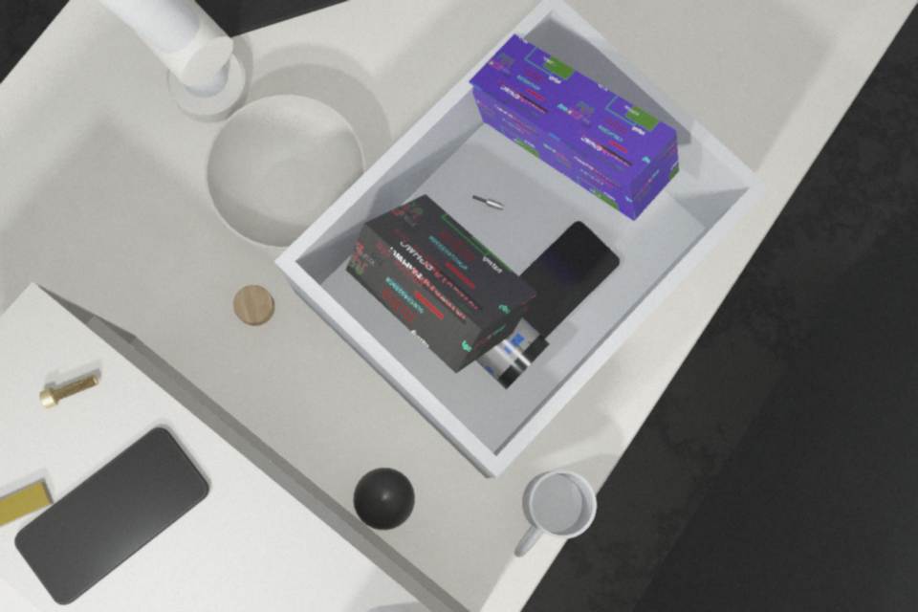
does the ball at (383, 498) sit closer to the lens than point (805, 607) does
Return a boolean.
=> true
i need the depth for the bolt at (66, 391)
Use a full sentence.
=> The bolt at (66, 391) sits 826 millimetres from the camera.
Would the phone at (567, 275) be farther from the viewpoint than the box at (577, 126)? Return a boolean.
=> true
Distance of point (862, 80) from the lens? Use a full sentence.
=> The distance from the camera to point (862, 80) is 1233 millimetres.
